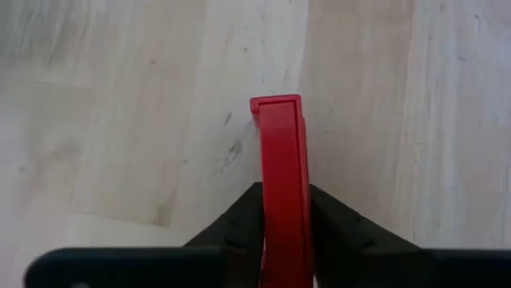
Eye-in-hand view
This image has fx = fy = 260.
<question>whats the distance gripper tips -> the red block at (283, 180)
[1] 30 mm
[2] 16 mm</question>
<answer>[1]</answer>
